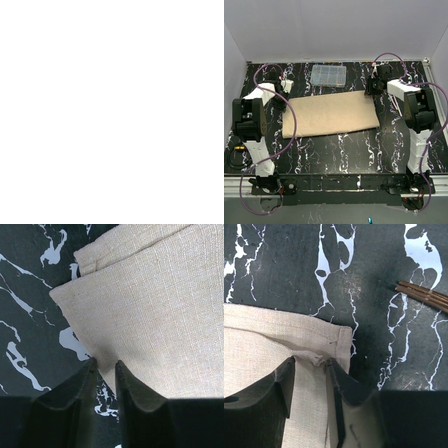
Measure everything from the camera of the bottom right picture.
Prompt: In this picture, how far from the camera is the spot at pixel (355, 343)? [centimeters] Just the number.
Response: 14.6

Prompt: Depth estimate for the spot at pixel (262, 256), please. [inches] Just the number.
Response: 5.8

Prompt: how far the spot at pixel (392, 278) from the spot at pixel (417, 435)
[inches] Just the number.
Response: 4.6

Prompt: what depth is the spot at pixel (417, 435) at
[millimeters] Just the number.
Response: 30

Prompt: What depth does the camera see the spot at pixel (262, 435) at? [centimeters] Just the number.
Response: 6.6

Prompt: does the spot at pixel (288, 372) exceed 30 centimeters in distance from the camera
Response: no

